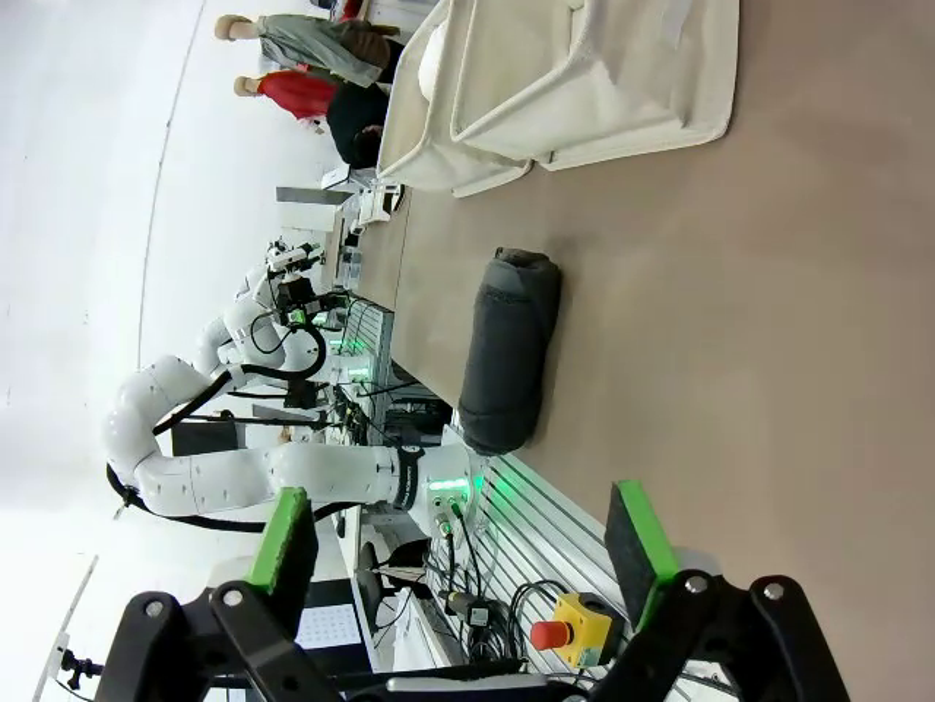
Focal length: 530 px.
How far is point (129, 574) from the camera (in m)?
3.737
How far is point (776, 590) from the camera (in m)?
0.096
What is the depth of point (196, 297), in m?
4.251
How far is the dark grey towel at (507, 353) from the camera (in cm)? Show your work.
Physical size ≈ 20.4 cm
Opposite edges: (489, 453), (526, 252)
Size in pixels = √((526 − 489)² + (453 − 252)²) = 204 px
Depth = focal length × physical size / size in pixels = 530 × 20.4 / 204 = 53.0 cm
